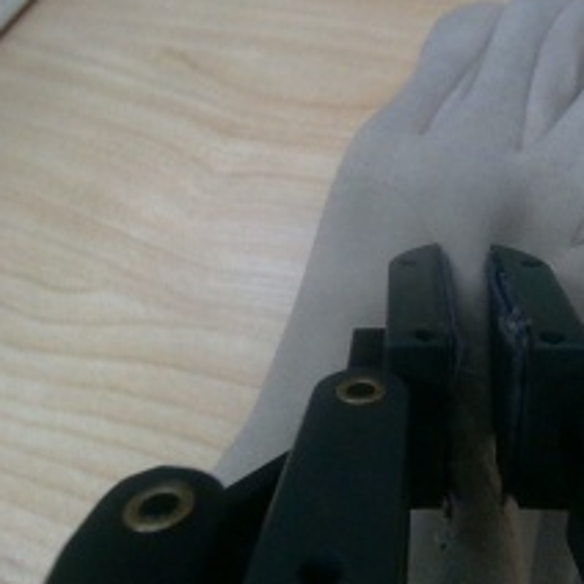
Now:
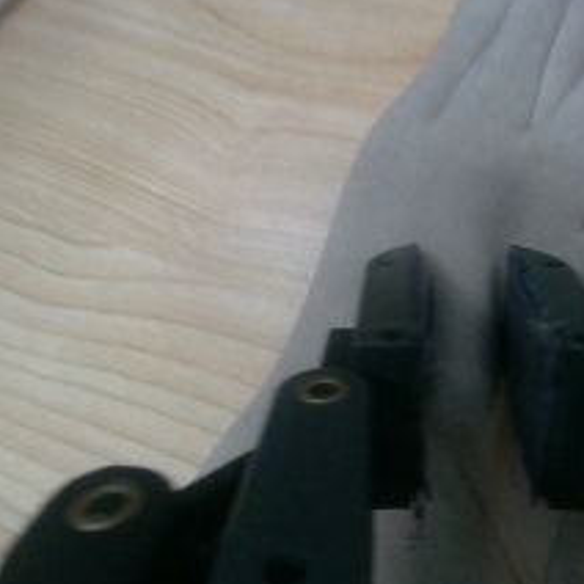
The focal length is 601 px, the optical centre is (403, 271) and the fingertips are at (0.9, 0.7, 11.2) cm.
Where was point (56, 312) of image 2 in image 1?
[39, 358]
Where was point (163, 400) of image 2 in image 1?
[150, 441]
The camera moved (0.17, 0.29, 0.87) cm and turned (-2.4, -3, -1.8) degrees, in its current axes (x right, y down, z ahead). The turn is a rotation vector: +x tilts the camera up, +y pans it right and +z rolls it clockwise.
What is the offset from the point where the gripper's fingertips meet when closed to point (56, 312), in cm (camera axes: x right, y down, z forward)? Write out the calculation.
Same point in image 1: (39, 358)
Lens distortion: small
Corrected for the turn = (39, 358) rotated by (2.4, 3, 1.8) degrees = (80, 320)
Parallax in x = 80 − 56 = 24 px
Pixels from centre = 80 − 403 = -323 px
Depth = (focal length × move right − pixels from centre × move ahead) ÷ parallax = (601 × 0.17 − (-323) × 0.87) ÷ 24 = (102.17 − (-281.01)) ÷ 24 = 383.18 ÷ 24 = 16.0 cm
Right of the camera = (x − centre x) × depth ÷ focal length = (56 − 403) × 16.0 ÷ 601 = -9.2 cm
Down from the camera = (y − centre y) × depth ÷ focal length = (312 − 271) × 16.0 ÷ 601 = 1.1 cm
From the fingertips = (right, down, depth) − fingertips = (-9.2, 1.1, 16.0) − (0.9, 0.7, 11.2) = (-10.1, 0.4, 4.8) cm
Between the fingers? no
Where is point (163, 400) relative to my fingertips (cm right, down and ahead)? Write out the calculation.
Same point in image 1: (150, 441)
Lens distortion: small
Corrected for the turn = (150, 441) rotated by (2.4, 3, 1.8) degrees = (184, 404)
Parallax in x = 184 − 163 = 21 px
Pixels from centre = 184 − 403 = -219 px
Depth = (focal length × move right − pixels from centre × move ahead) ÷ parallax = (601 × 0.17 − (-219) × 0.87) ÷ 21 = (102.17 − (-190.53)) ÷ 21 = 292.7 ÷ 21 = 13.9 cm
Right of the camera = (x − centre x) × depth ÷ focal length = (163 − 403) × 13.9 ÷ 601 = -5.6 cm
Down from the camera = (y − centre y) × depth ÷ focal length = (400 − 271) × 13.9 ÷ 601 = 3.0 cm
From the fingertips = (right, down, depth) − fingertips = (-5.6, 3.0, 13.9) − (0.9, 0.7, 11.2) = (-6.5, 2.3, 2.7) cm
Between the fingers? no
